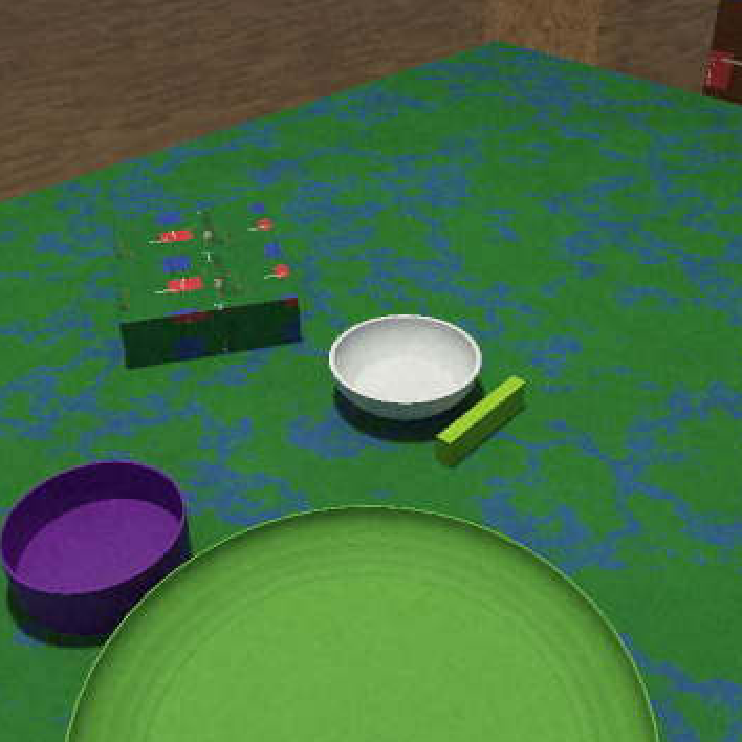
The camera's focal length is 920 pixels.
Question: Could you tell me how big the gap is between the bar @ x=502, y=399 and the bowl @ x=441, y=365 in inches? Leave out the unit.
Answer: 0.3

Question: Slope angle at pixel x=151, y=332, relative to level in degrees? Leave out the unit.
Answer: 90

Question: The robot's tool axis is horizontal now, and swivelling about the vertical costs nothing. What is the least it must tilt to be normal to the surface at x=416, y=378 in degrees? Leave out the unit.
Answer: 90

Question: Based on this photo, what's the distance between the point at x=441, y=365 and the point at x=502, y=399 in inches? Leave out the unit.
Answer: 2.3

